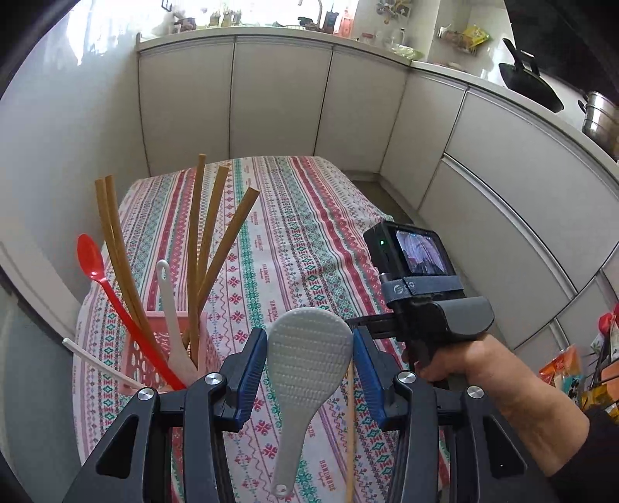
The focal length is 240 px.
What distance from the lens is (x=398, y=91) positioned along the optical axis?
858mm

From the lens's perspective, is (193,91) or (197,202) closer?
(197,202)

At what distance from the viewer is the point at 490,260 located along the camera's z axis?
66.3 cm

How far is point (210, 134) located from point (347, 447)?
1.11 meters

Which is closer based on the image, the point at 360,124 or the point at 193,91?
the point at 193,91

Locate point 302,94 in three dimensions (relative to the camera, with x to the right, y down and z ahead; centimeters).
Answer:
(-3.4, -75.6, 81.1)

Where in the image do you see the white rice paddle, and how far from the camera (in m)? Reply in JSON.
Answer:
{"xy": [305, 360], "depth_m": 0.108}

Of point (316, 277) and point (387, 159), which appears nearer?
point (316, 277)

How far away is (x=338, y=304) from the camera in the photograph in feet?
1.10

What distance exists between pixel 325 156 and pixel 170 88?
2.650 feet

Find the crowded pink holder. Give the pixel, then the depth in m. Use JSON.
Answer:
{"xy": [154, 360], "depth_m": 0.165}

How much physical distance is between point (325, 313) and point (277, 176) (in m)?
0.52

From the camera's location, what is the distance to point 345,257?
391 millimetres

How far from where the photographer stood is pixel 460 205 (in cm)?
75.8

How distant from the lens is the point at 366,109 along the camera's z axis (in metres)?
0.93

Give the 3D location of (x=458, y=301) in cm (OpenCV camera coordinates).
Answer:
(10.0, 2.0, 13.8)

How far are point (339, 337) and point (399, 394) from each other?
44 mm

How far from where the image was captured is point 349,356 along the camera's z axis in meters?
0.11

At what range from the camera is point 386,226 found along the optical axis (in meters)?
0.19

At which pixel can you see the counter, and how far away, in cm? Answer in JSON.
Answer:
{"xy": [301, 217], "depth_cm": 45.9}
